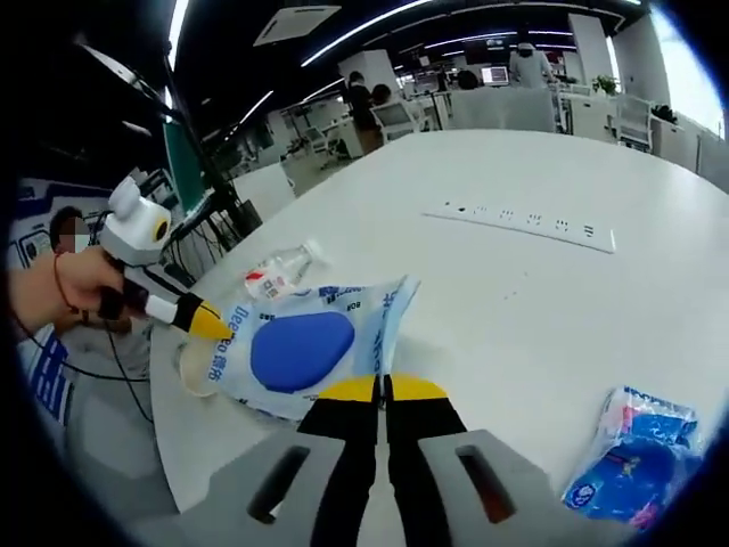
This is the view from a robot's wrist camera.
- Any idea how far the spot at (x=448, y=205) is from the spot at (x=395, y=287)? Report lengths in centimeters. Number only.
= 24.4
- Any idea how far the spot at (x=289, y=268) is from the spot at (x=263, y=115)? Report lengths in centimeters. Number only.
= 536.7
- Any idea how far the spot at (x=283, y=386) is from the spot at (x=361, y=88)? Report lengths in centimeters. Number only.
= 357.4
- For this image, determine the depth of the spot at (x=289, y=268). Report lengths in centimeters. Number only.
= 30.7
